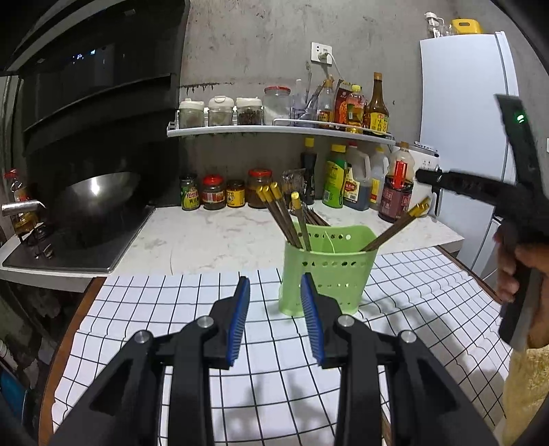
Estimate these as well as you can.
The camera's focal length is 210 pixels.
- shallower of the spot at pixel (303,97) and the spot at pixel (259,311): the spot at pixel (259,311)
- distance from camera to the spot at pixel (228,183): 29.2 inches
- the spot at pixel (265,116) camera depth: 23.7 inches
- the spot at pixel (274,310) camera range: 13.2 inches
